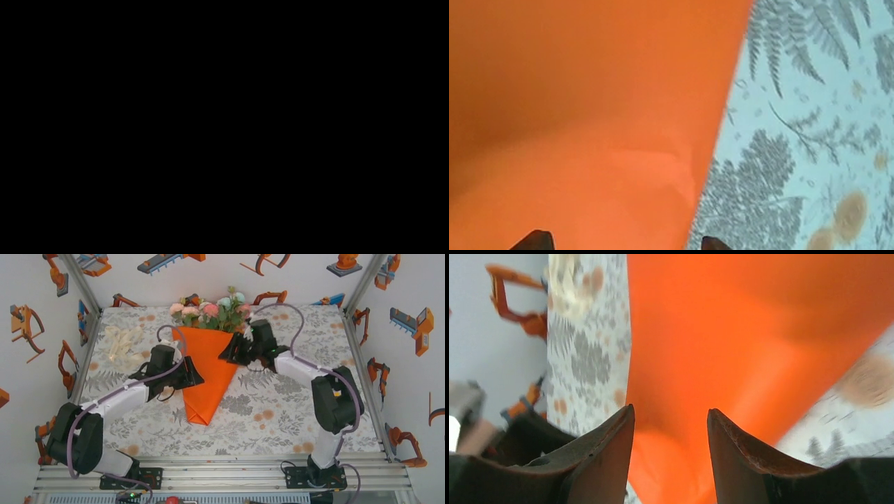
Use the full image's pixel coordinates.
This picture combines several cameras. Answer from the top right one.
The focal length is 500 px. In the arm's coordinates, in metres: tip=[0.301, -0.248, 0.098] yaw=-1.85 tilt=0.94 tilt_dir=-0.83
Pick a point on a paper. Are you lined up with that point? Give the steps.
Paper: at (513, 42)
Spot straight below the gripper: (520, 208)
Gap right in the picture: about -0.004 m
Gap up in the picture: about 0.070 m
Picture right, in the arm's axes = (cos(yaw), sin(yaw)) = (cos(-1.85), sin(-1.85)) = (-0.276, -0.961)
Picture up, in the arm's axes = (-sin(yaw), cos(yaw)) = (0.961, -0.276)
Move = gap right * picture right + gap up * picture up = -0.004 * (-0.276, -0.961) + 0.070 * (0.961, -0.276) = (0.068, -0.015) m
Goal = tip + move = (0.301, -0.248) + (0.068, -0.015) = (0.369, -0.263) m
Length of the move = sqrt(0.068^2 + (-0.015)^2) = 0.070 m
Lined up (within 0.02 m)? 0.070 >= 0.02, so no
